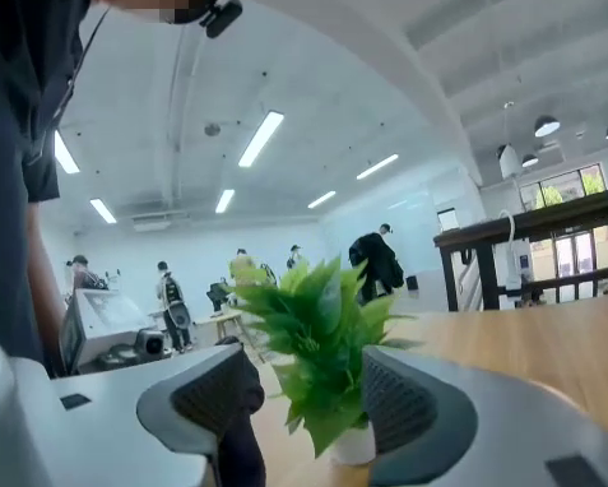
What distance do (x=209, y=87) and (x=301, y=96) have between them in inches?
53.22

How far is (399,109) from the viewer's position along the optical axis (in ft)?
10.196

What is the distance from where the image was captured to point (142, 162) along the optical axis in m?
2.590

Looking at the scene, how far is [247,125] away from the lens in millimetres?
2907

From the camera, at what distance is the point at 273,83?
2.206 meters

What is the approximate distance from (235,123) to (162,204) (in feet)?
9.609

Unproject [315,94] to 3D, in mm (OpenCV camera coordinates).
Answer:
(187, -2323, 2582)

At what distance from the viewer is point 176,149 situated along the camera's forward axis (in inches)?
104.95

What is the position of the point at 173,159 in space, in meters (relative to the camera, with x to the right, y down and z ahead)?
(-2.293, -1.501, 2.866)

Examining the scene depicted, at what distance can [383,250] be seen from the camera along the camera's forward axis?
1980 mm

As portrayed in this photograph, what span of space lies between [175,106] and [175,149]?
92.3 centimetres

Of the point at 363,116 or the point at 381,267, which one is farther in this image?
the point at 363,116

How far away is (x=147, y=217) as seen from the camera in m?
3.891

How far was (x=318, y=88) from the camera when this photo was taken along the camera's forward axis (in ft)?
8.088

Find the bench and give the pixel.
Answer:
[578,342]

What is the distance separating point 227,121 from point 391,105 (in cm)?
296.3
